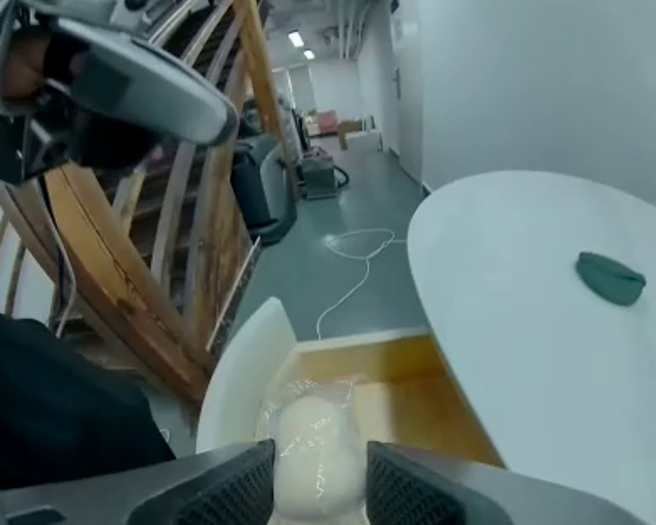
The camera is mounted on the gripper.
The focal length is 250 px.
(1) Depth to the point at [321, 319], please. Reply in plain English.
Solution: It's roughly 1.22m from the lens.
(2) Please estimate how far the point at [314, 183] lies from the point at [499, 207]. Reply in plain English.
Solution: Approximately 2.36m.
(3) What distance is there between the point at [336, 198] and the point at [307, 230]? Reply in plain English.
Solution: Best guess: 0.67m.
(4) Give me the depth of the point at [314, 183]. Reply in plain English.
Solution: About 2.48m from the camera.
(5) The point at [336, 198] vs the point at [307, 230]: is the first one farther from the camera?
Solution: Yes.
(6) How far is it from the point at [321, 319] over to the point at [312, 274]? Reply in plain English.
Solution: I'd say 0.38m.
(7) How far away from the viewer does the point at [499, 207] sit? Reply in plain English.
Solution: The point at [499, 207] sits about 0.25m away.
(8) Tell me the distance between the camera and the point at [383, 260]. Reply in plain English.
Solution: 1.57m from the camera.
